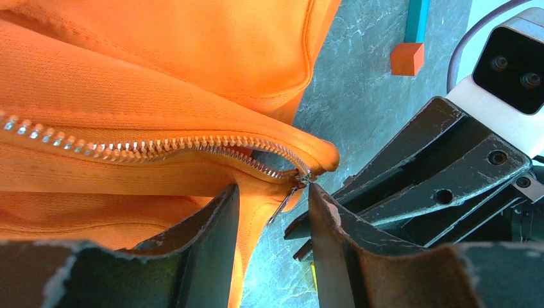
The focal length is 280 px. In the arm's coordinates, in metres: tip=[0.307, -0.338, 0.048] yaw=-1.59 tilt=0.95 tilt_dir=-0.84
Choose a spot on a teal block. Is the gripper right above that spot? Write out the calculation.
Teal block: pixel (420, 12)
Where the gripper would land: (256, 182)
Gap right in the image ≈ 0.240 m
Gap up in the image ≈ 0.121 m
Image right, in the arm's axes = (cos(yaw), sin(yaw)) = (cos(-1.59), sin(-1.59)) = (-0.019, -1.000)
Image up, in the arm's axes = (-sin(yaw), cos(yaw)) = (1.000, -0.019)
Move = gap right × image right + gap up × image up = 0.240 × (-0.019, -1.000) + 0.121 × (1.000, -0.019) = (0.116, -0.242) m
Target = tip + move = (0.307, -0.338) + (0.116, -0.242) = (0.423, -0.580) m
Distance to move = √(0.116² + (-0.242)²) = 0.268 m
Lined up (within 0.02 m)? 0.268 ≥ 0.02, so no
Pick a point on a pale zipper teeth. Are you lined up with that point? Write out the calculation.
Pale zipper teeth: pixel (150, 151)
Where the gripper would land: (256, 182)
Gap right in the image ≈ -0.062 m
Gap up in the image ≈ 0.035 m
Image right, in the arm's axes = (cos(yaw), sin(yaw)) = (cos(-1.59), sin(-1.59)) = (-0.019, -1.000)
Image up, in the arm's axes = (-sin(yaw), cos(yaw)) = (1.000, -0.019)
Move = gap right × image right + gap up × image up = -0.062 × (-0.019, -1.000) + 0.035 × (1.000, -0.019) = (0.036, 0.061) m
Target = tip + move = (0.307, -0.338) + (0.036, 0.061) = (0.343, -0.277) m
Distance to move = √(0.036² + 0.061²) = 0.071 m
Lined up (within 0.02 m)? 0.071 ≥ 0.02, so no
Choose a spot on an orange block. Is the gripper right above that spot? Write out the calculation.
Orange block: pixel (408, 52)
Where the gripper would land: (256, 182)
Gap right in the image ≈ 0.213 m
Gap up in the image ≈ 0.079 m
Image right, in the arm's axes = (cos(yaw), sin(yaw)) = (cos(-1.59), sin(-1.59)) = (-0.019, -1.000)
Image up, in the arm's axes = (-sin(yaw), cos(yaw)) = (1.000, -0.019)
Move = gap right × image right + gap up × image up = 0.213 × (-0.019, -1.000) + 0.079 × (1.000, -0.019) = (0.075, -0.215) m
Target = tip + move = (0.307, -0.338) + (0.075, -0.215) = (0.382, -0.553) m
Distance to move = √(0.075² + (-0.215)²) = 0.228 m
Lined up (within 0.02 m)? 0.228 ≥ 0.02, so no
